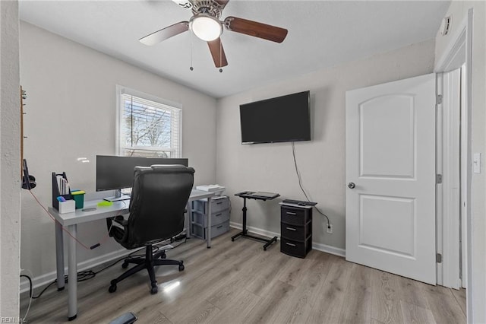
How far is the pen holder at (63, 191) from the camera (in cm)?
176.6
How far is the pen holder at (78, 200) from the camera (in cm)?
184.7
